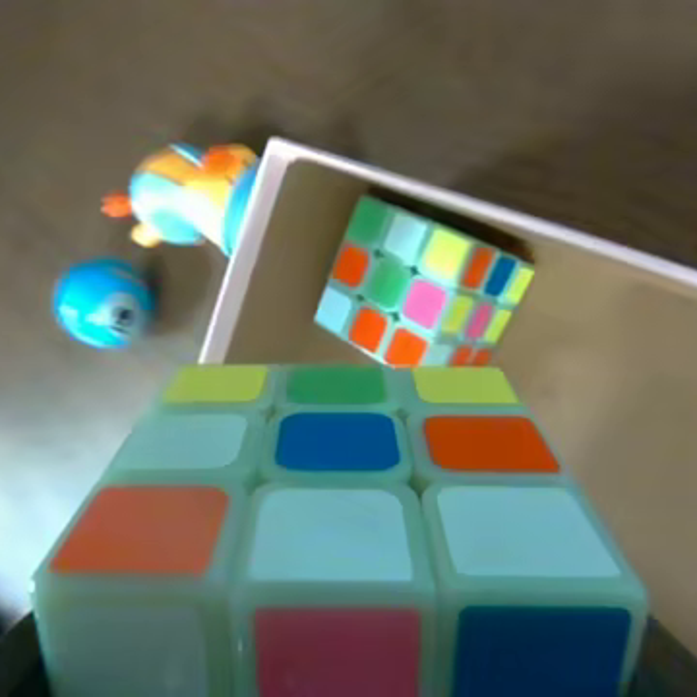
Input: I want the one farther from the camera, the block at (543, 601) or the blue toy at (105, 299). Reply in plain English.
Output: Looks like the blue toy.
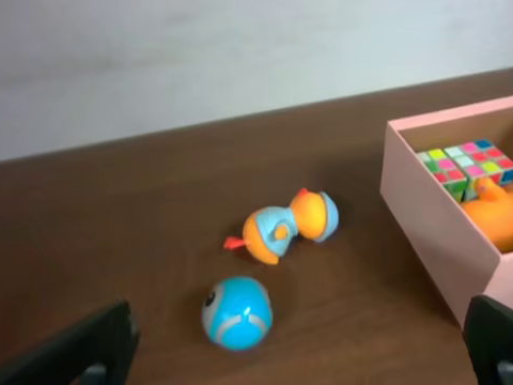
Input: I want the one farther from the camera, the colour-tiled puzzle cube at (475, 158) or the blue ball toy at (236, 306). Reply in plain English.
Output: Looks like the colour-tiled puzzle cube.
